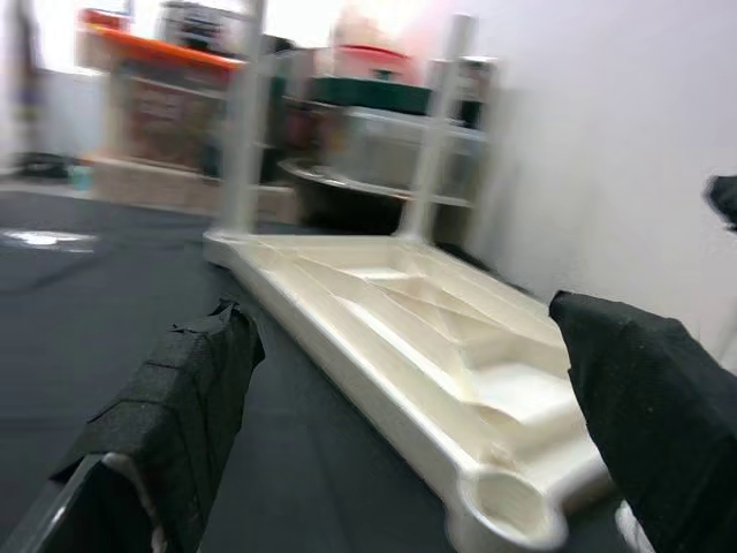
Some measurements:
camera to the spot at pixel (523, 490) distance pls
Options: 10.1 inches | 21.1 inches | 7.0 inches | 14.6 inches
10.1 inches
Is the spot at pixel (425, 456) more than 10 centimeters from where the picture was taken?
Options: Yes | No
Yes
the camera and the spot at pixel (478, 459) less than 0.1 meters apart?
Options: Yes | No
No
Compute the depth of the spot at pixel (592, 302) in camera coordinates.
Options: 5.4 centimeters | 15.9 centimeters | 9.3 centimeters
9.3 centimeters
